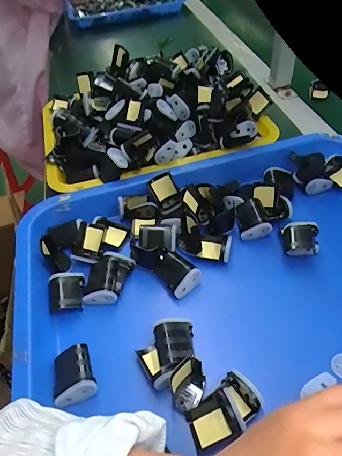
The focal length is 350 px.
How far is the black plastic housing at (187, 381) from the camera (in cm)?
29.1
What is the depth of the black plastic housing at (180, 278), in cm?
36.2
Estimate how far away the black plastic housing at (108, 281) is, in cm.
36.2
